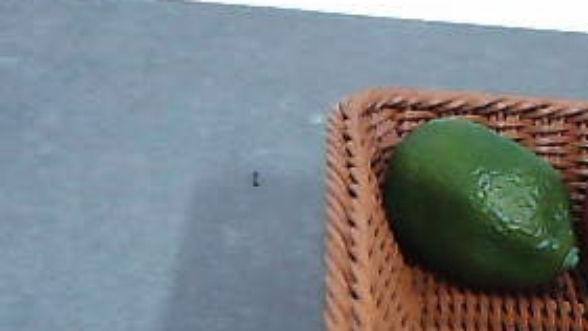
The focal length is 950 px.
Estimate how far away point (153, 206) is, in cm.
43.3
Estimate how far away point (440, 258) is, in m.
0.367
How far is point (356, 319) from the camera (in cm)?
25.6
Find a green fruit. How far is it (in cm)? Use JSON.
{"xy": [478, 208], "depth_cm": 35.0}
